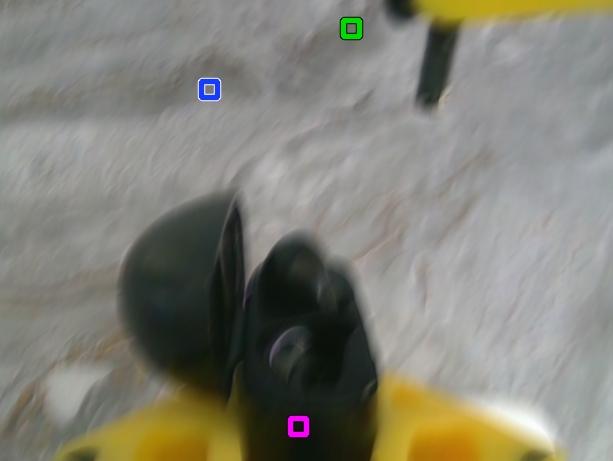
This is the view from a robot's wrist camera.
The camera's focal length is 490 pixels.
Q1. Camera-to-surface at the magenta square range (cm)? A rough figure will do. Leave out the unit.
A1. 6

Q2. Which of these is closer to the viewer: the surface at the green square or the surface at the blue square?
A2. surface at the blue square

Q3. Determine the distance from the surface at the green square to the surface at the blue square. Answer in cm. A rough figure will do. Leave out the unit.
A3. 13

